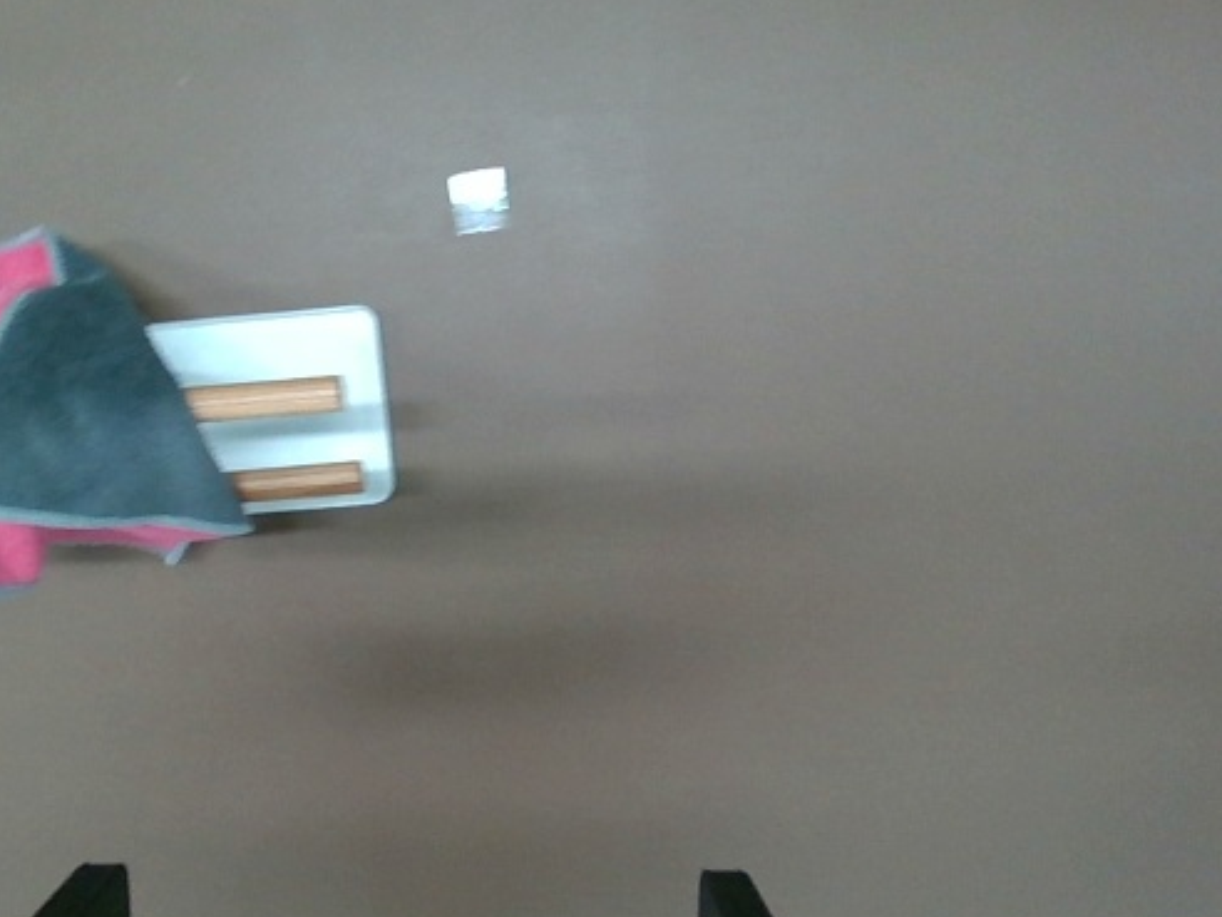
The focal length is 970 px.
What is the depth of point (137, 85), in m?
0.487
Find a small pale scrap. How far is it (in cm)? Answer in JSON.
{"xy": [480, 200], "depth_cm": 49.5}
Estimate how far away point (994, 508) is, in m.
0.521
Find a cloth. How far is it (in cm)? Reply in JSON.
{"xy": [65, 438], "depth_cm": 38.5}
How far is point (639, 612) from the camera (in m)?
0.538
